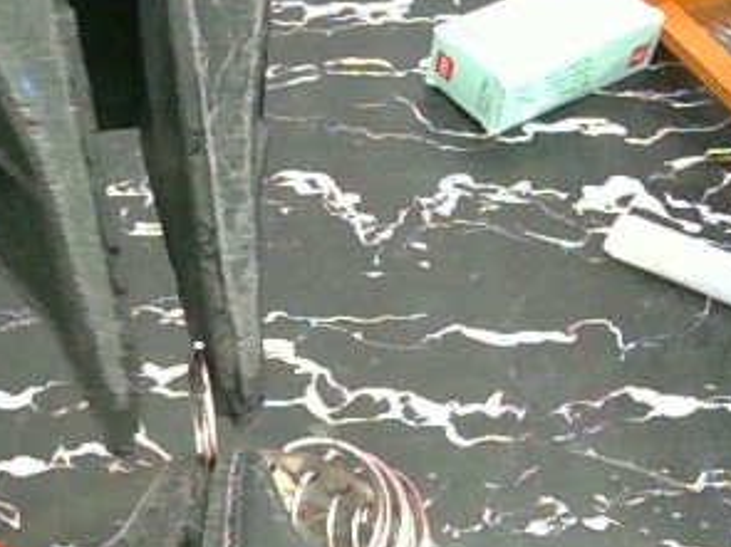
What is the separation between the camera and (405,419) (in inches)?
16.82

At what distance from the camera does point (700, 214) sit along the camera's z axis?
52.7 cm

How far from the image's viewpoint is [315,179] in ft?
1.72

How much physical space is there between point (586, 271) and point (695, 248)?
47 millimetres

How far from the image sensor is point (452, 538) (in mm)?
391

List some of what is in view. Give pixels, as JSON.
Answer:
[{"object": "keyring", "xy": [358, 513]}]

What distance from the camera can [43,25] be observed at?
0.469ft

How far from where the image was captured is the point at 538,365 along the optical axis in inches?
17.81

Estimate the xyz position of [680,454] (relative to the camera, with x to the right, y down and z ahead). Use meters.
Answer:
(0.122, 0.071, 0.427)

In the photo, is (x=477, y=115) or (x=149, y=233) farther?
(x=477, y=115)

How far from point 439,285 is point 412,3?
22.7cm

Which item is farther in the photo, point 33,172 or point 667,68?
point 667,68

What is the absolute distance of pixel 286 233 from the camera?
497 millimetres

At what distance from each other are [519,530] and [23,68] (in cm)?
30.0

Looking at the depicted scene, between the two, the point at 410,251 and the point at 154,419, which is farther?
the point at 410,251

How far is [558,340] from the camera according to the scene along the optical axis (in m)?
0.46

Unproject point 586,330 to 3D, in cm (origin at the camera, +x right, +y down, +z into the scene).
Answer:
(9.3, 2.5, 46.8)
